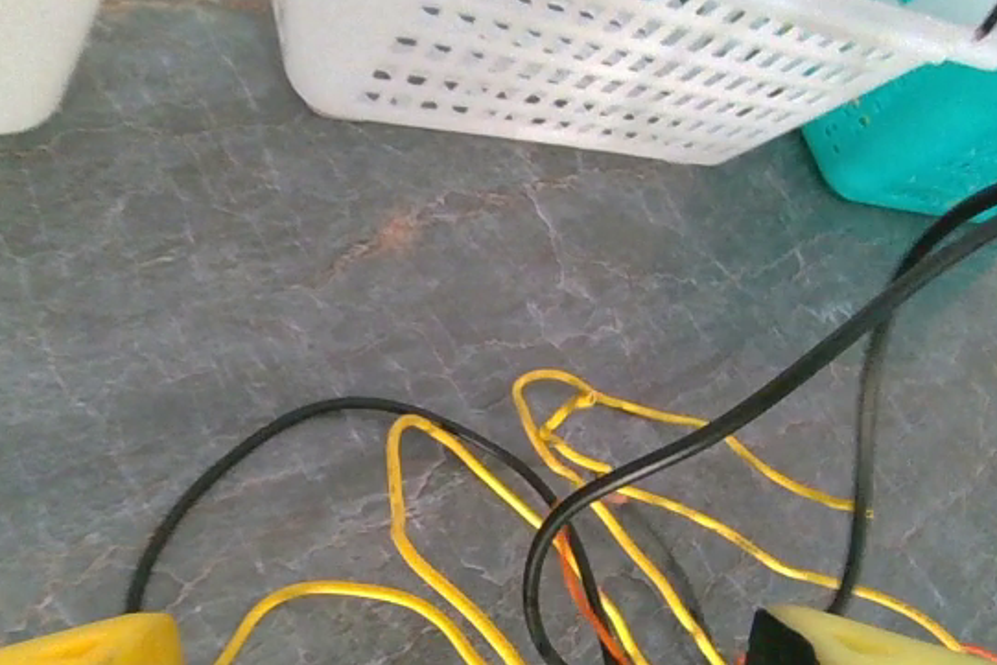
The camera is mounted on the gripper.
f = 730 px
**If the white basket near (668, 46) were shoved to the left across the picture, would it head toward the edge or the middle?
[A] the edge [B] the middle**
B

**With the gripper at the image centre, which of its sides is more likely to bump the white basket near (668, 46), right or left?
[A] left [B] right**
B

